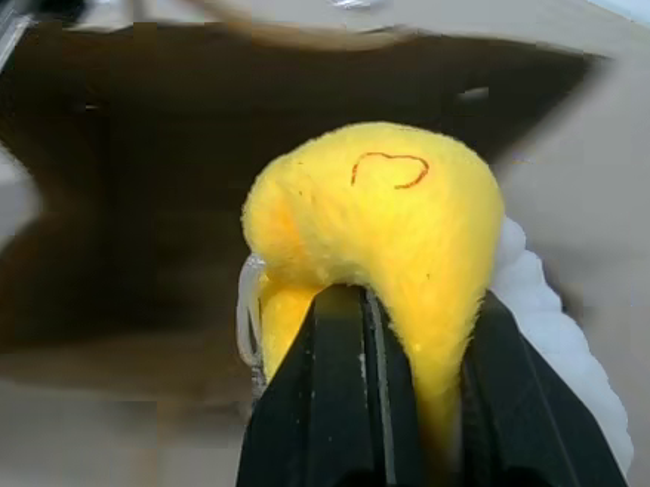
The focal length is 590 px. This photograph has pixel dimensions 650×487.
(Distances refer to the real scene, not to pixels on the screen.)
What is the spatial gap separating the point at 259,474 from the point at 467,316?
2.9 cm

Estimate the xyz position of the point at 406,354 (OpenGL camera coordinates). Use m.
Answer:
(0.009, -0.013, -0.067)

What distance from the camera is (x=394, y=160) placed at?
84mm

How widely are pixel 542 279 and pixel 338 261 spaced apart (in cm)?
5.3

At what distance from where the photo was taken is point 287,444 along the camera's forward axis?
0.200ft

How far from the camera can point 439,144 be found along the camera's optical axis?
0.088 meters

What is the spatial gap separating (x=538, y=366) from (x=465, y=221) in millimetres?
21

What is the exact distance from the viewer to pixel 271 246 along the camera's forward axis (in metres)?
0.098

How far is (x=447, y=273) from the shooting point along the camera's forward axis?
70mm

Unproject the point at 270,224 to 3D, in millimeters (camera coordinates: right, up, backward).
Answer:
(-9, 3, -98)

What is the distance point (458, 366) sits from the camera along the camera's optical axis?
6.7 centimetres

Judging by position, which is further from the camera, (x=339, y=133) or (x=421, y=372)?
(x=339, y=133)

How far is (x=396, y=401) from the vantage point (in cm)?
6.1

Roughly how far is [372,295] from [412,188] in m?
0.015

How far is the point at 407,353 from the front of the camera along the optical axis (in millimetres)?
67

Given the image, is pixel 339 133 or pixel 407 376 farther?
pixel 339 133

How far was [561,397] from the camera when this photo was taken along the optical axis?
0.206 ft

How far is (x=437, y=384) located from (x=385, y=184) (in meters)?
0.029

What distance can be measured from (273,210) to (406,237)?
0.030 meters

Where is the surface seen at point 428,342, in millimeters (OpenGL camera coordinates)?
(12, -11, -67)

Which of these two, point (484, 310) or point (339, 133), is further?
point (339, 133)
